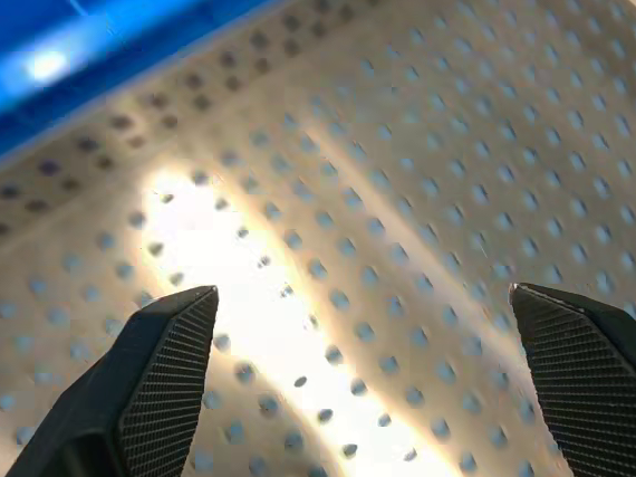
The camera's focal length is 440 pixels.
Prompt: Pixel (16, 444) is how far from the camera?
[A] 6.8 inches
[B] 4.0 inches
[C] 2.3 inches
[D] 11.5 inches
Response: A

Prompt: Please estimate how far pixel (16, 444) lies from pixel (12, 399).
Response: 0.7 inches.

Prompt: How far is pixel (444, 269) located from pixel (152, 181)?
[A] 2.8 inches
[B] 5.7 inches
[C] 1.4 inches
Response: B

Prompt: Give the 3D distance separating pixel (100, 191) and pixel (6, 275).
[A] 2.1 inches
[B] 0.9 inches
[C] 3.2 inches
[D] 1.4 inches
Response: A

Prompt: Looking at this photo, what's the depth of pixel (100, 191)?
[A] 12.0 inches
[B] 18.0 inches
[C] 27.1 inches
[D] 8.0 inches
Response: D

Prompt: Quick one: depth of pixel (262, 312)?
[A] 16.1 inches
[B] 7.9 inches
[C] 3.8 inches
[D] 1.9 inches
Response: B

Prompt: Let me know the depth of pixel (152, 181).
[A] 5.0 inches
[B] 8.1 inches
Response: B

